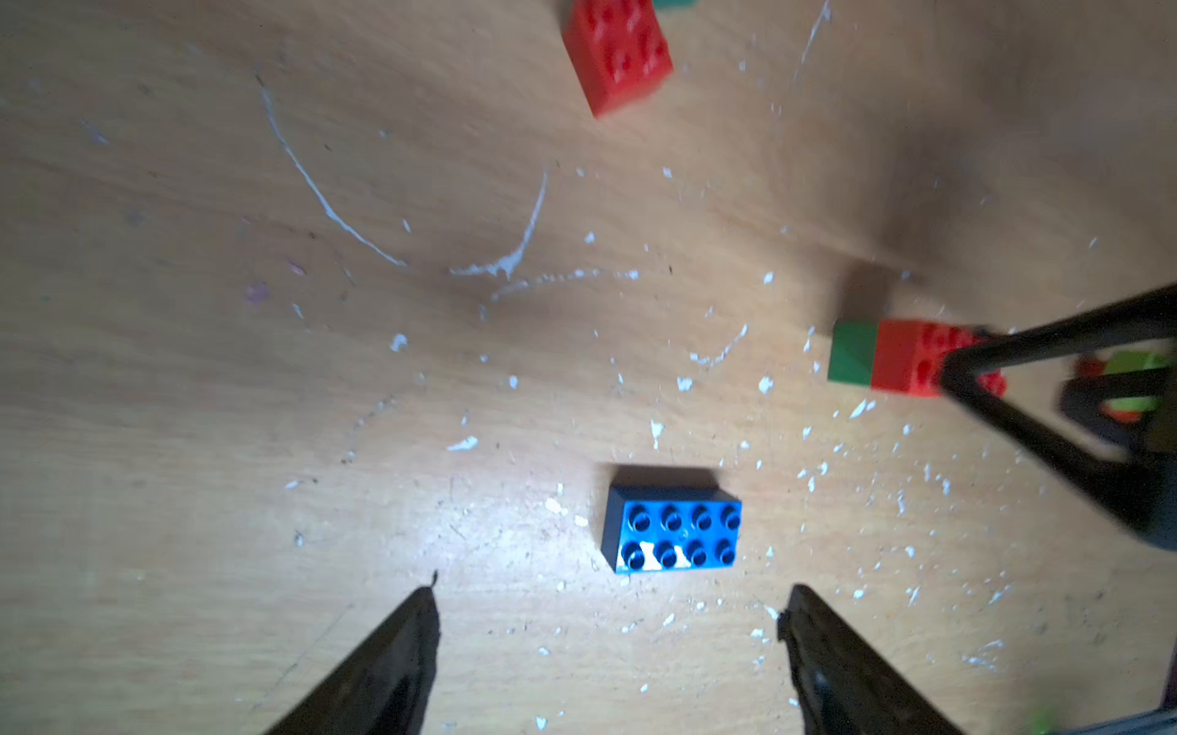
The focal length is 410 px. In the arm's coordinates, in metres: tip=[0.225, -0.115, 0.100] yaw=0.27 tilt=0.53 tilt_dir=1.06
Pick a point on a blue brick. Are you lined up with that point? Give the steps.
Blue brick: at (664, 524)
Spot straight below the gripper: (517, 469)
Gap right in the image ≈ 0.061 m
Gap up in the image ≈ -0.024 m
Image right, in the arm's axes = (cos(yaw), sin(yaw)) = (cos(0.27), sin(0.27)) = (0.964, 0.267)
Image up, in the arm's axes = (-sin(yaw), cos(yaw)) = (-0.267, 0.964)
Move = gap right × image right + gap up × image up = 0.061 × (0.964, 0.267) + (-0.024) × (-0.267, 0.964) = (0.065, -0.007) m
Target = tip + move = (0.225, -0.115) + (0.065, -0.007) = (0.290, -0.122) m
Length of the move = √(0.065² + (-0.007)²) = 0.065 m
Lined up (within 0.02 m)? 0.065 ≥ 0.02, so no
